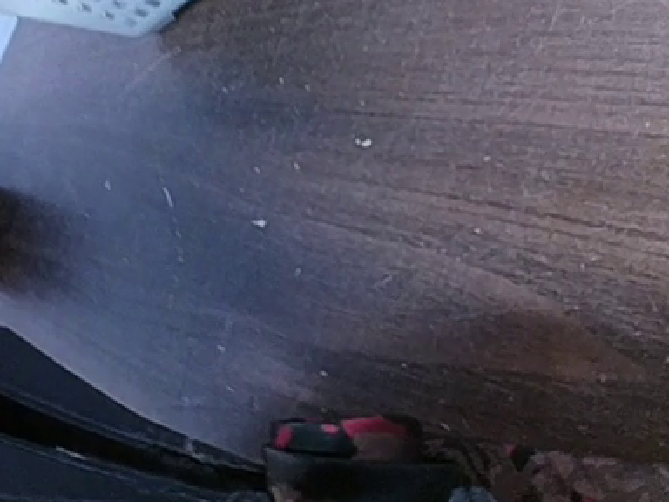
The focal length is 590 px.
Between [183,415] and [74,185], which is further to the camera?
[74,185]

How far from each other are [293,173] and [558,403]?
115 mm

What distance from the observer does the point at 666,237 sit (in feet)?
0.387

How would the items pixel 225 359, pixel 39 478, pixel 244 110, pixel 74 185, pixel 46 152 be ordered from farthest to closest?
1. pixel 46 152
2. pixel 74 185
3. pixel 244 110
4. pixel 225 359
5. pixel 39 478

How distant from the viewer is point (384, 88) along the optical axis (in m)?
0.183

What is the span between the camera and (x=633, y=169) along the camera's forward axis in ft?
0.415

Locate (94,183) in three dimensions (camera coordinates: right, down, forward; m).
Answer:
(-0.126, -0.034, 0.293)

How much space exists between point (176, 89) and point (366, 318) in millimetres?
160

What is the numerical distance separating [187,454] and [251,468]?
0.014 metres

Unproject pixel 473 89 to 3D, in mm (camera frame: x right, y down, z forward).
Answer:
(39, -45, 161)

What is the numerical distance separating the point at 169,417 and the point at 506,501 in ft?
0.440

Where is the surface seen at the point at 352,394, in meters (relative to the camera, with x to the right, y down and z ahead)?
(0.005, 0.040, 0.162)

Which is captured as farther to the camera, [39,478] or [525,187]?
[525,187]

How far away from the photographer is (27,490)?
97 millimetres

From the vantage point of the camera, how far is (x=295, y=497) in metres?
0.101

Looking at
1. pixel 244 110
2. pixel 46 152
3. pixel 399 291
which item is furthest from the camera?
pixel 46 152

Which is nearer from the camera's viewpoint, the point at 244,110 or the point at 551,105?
the point at 551,105

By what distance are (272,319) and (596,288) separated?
0.101 metres

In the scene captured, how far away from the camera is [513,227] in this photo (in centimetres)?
14.3

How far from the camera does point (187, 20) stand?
0.914ft

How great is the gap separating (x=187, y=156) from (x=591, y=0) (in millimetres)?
170

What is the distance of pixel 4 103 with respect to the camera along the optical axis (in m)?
0.466

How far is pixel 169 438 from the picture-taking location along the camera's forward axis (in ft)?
0.399
